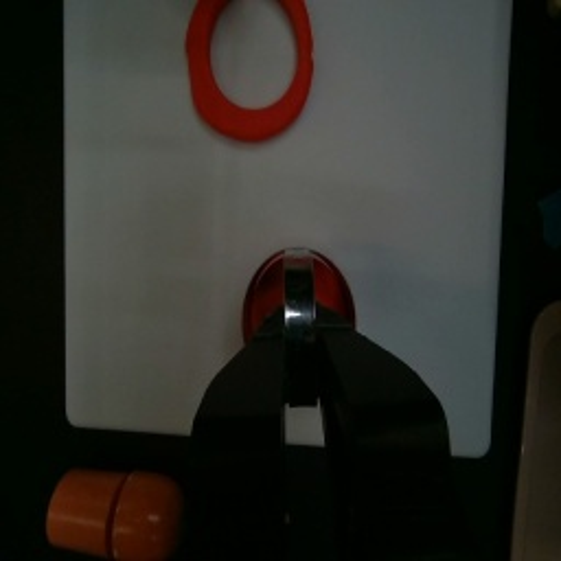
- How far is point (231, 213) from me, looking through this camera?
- 8 in
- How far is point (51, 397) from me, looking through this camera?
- 9 in
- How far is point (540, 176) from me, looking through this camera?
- 8 in
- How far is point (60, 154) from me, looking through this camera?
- 9 in
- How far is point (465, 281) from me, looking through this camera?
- 8 in
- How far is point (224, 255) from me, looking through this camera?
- 9 in
